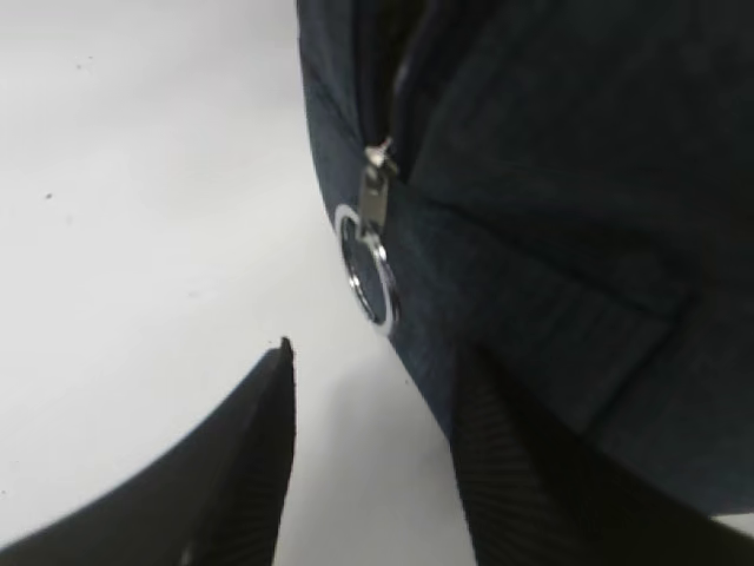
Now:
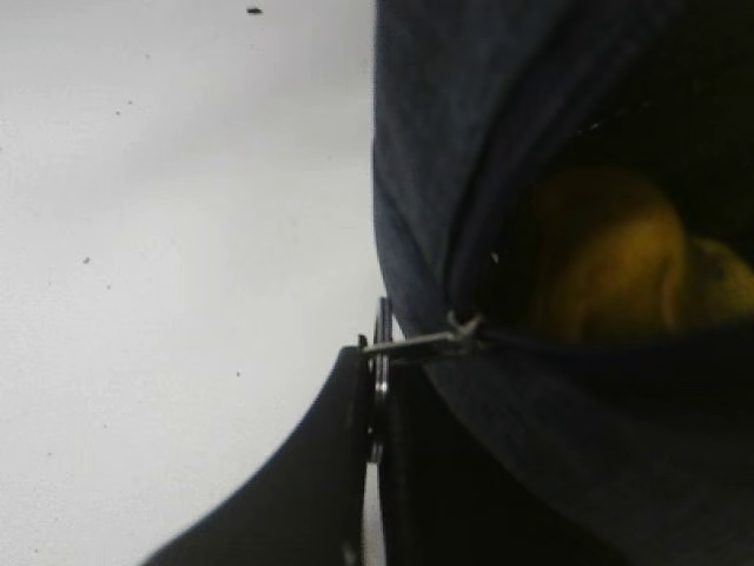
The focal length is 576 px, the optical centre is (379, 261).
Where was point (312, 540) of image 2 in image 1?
on the gripper
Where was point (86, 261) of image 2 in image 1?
[49, 197]
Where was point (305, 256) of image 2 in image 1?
[257, 192]
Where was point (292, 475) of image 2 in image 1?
on the gripper
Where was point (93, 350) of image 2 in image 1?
[56, 274]
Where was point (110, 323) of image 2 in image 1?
[72, 250]
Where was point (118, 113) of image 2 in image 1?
[81, 69]
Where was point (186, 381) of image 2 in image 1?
[144, 299]
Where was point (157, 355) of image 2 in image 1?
[117, 277]
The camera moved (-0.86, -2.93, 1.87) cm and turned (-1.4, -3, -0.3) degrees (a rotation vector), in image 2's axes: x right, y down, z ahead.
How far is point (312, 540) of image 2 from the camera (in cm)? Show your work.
Same point in image 1: it moves with the camera, so can't triangulate
Estimated depth ≈ 6.1 cm
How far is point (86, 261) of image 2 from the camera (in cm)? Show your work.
Same point in image 1: (49, 197)
Lens distortion: small
Without the rotation = (49, 197) rotated by (1.4, 3, 0.3) degrees = (87, 183)
Shift in y = 183 - 261 = -78 px
Pixels from centre = 183 - 261 = -78 px
Depth = (focal length × move down - pixels from centre × move ahead) / shift = (576 × (-2.93) - (-78) × 1.87) / (-78) = (-1687.68 - (-145.86)) / (-78) = -1541.82 / (-78) = 19.8 cm
